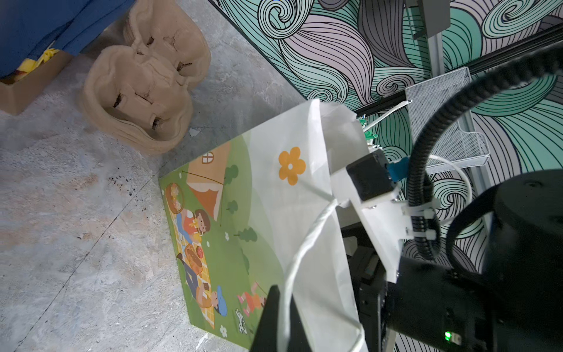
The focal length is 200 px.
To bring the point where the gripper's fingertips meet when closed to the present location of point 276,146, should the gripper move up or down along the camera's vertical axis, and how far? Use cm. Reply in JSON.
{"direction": "up", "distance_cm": 7.6}

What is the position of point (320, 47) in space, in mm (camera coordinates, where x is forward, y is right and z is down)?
(596, 132, -376)

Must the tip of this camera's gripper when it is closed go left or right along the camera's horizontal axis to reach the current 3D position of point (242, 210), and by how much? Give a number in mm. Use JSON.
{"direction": "left", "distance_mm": 33}

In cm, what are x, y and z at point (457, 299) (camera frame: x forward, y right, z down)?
(13.3, 12.3, 7.5)

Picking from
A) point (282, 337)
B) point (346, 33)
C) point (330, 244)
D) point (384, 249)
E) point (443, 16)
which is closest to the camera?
point (282, 337)

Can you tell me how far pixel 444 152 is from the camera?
546mm

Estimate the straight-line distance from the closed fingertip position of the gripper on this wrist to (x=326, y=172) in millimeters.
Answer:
78

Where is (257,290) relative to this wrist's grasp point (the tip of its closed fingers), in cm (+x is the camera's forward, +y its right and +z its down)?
(10.0, -1.9, 4.9)

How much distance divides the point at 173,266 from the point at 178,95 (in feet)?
0.764

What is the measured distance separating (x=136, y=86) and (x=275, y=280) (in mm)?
291

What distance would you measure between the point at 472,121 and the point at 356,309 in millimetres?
701

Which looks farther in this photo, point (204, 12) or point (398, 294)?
point (204, 12)

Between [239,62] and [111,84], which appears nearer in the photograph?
[111,84]

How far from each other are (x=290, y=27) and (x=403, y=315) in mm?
634

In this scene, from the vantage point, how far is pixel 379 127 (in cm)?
77.6

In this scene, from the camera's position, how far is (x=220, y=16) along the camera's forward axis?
1.525ft

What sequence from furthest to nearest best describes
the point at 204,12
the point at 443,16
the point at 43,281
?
1. the point at 204,12
2. the point at 443,16
3. the point at 43,281

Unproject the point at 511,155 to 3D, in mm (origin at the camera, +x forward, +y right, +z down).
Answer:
(528, 628, -65)

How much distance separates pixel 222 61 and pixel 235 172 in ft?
1.181

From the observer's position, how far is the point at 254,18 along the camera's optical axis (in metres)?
0.521

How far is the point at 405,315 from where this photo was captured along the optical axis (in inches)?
5.63

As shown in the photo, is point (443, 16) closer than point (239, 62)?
Yes

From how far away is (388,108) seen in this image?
762 mm

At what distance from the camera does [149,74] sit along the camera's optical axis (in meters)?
0.260

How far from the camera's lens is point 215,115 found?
0.400 meters

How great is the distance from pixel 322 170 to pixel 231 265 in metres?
0.144

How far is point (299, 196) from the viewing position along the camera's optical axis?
0.147 meters
